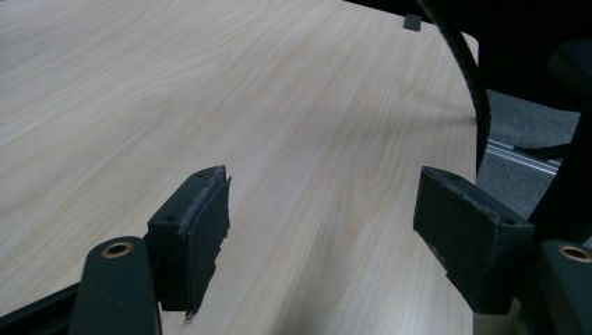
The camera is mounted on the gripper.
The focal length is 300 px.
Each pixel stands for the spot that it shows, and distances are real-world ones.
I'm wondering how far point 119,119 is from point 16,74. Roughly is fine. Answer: About 0.11 m apart.
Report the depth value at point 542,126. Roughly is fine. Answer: Close to 1.34 m.
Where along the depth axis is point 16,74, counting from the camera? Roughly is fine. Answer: I'd say 0.24 m.
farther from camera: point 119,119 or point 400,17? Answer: Point 400,17 is further.
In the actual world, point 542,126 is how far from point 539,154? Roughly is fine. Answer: roughly 0.27 m
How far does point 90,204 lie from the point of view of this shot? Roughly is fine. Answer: It's about 0.17 m away.
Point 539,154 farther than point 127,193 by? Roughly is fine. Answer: My estimate is 0.98 m.
